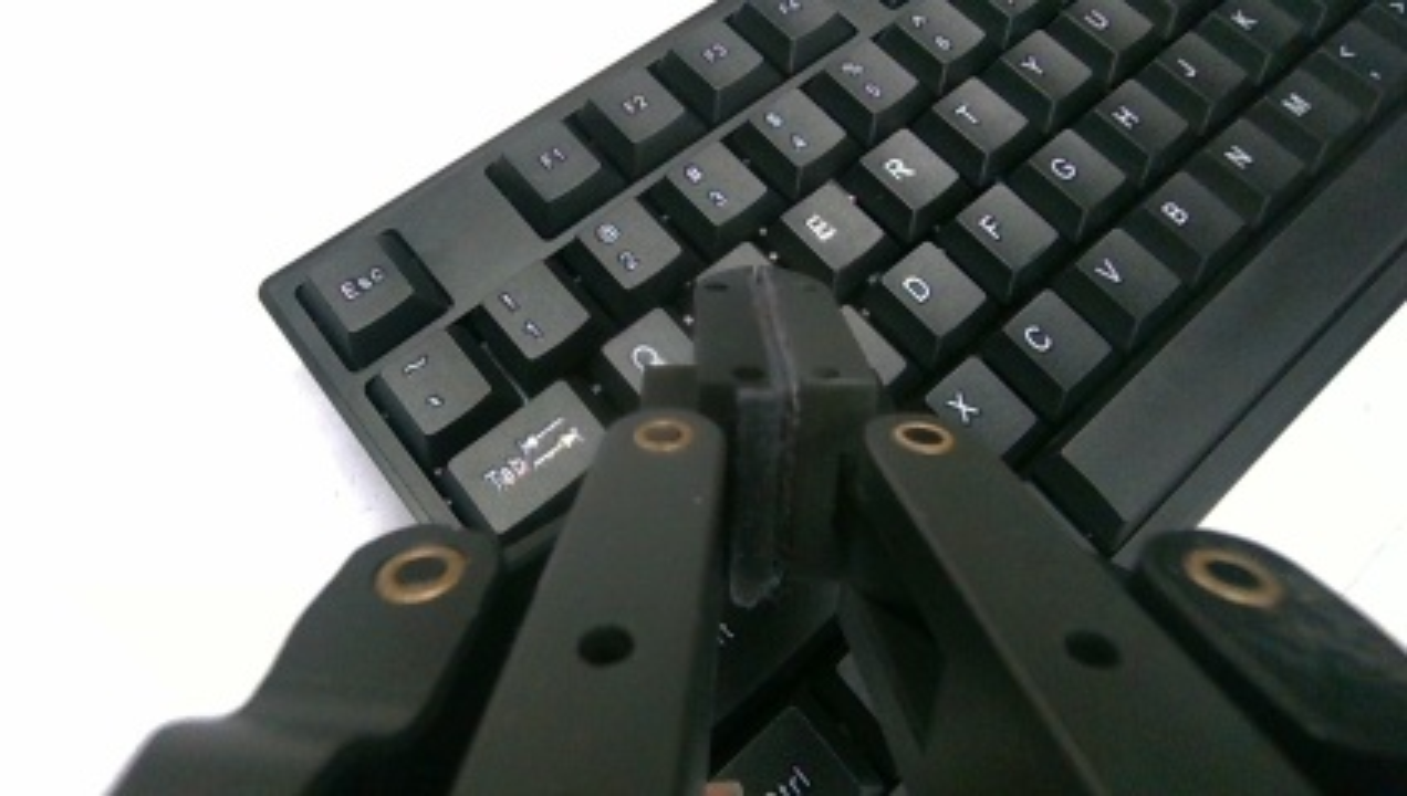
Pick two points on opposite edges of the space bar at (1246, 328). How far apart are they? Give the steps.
Physical size ≈ 1.6 cm
Endpoints: (1215, 295), (1284, 367)
Apparent size = √((1284 − 1215)² + (367 − 295)²) = 100 px
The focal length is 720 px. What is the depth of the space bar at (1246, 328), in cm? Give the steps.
Distance from the camera = focal length × physical size ÷ apparent size = 720 × 1.6 ÷ 100 = 11.5 cm
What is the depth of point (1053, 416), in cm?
11.3
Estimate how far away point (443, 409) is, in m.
0.11
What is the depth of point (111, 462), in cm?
12.3
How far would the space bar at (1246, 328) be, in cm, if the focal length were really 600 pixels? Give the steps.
Distance from the camera = focal length × physical size ÷ apparent size = 600 × 1.6 ÷ 100 = 9.6 cm
